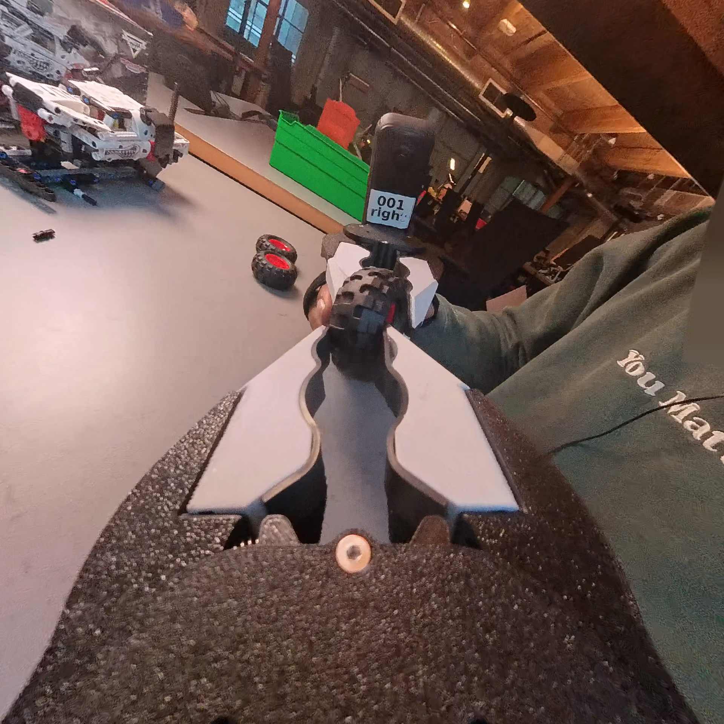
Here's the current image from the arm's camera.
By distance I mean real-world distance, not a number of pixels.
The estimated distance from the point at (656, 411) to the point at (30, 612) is thirty-five centimetres.
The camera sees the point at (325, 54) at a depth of four hundred seventy-seven centimetres.
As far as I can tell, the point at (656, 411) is twenty-one centimetres from the camera.
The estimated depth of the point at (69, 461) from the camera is fifteen centimetres.
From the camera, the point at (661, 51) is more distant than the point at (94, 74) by two hundred forty-seven centimetres.
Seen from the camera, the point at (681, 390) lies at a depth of twenty-one centimetres.
